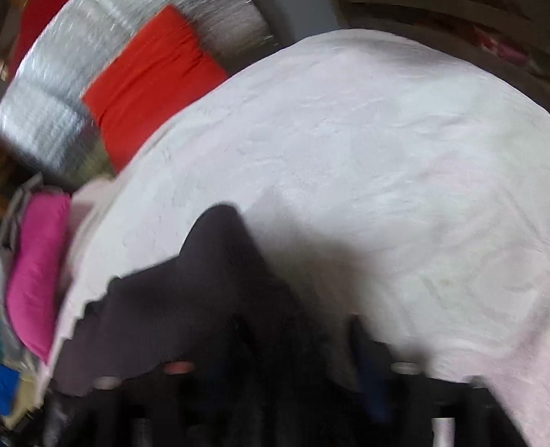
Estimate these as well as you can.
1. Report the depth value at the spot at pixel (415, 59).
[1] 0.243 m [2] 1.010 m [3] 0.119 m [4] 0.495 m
[1] 0.243 m
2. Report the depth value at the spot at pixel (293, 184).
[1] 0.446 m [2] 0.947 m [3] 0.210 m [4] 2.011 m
[3] 0.210 m
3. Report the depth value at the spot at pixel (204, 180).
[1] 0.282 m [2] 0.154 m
[1] 0.282 m
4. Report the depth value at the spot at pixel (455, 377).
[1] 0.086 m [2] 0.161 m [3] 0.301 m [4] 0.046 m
[1] 0.086 m
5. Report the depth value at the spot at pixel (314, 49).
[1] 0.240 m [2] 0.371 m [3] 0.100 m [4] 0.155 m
[2] 0.371 m
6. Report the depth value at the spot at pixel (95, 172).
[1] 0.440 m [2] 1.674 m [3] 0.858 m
[3] 0.858 m
